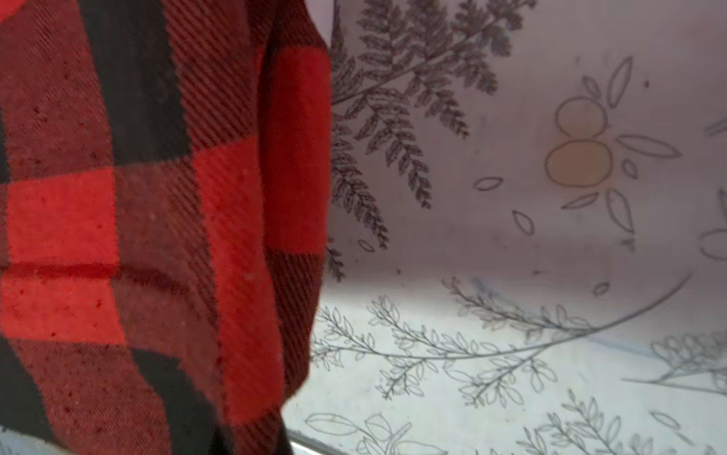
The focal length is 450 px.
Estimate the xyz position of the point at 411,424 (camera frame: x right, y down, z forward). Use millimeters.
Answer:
(13, 59, 164)

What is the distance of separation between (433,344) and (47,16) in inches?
5.40

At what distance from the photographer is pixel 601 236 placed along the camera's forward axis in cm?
12.5

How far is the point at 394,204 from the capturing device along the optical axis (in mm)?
138

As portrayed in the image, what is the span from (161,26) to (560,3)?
0.087 m

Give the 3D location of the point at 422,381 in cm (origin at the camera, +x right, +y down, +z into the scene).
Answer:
(1.6, 4.4, 15.7)

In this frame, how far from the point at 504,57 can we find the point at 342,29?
41mm

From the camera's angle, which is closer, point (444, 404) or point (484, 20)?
point (484, 20)

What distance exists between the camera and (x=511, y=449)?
0.508 ft

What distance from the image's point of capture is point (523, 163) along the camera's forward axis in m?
0.124

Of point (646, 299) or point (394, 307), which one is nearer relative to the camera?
point (646, 299)

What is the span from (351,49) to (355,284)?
0.068m

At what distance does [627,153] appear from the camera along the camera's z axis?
0.385 ft

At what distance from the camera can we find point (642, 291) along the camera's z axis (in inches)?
5.02

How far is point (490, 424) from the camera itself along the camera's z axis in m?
0.154

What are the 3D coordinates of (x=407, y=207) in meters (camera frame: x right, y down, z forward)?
(0.011, -0.006, 0.137)

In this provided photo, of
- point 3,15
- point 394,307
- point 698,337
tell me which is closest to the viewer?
point 3,15

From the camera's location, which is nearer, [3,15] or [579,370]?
[3,15]

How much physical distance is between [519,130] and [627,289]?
4.3 cm

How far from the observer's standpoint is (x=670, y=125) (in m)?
0.113

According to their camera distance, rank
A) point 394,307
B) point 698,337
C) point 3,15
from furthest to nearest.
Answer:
point 394,307 → point 698,337 → point 3,15

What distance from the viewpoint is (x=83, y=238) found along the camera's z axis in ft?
0.350
